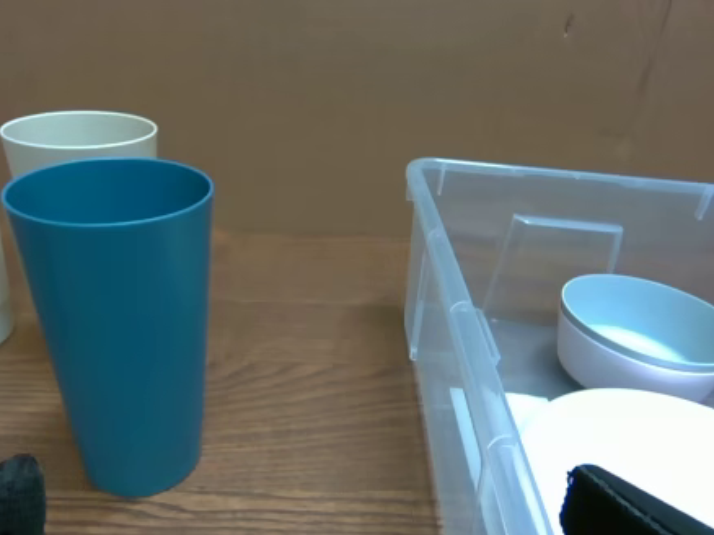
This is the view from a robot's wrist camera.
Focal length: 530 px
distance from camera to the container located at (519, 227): 0.429 meters
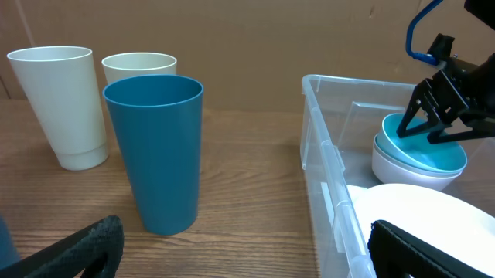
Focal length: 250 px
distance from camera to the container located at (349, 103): 0.426 meters
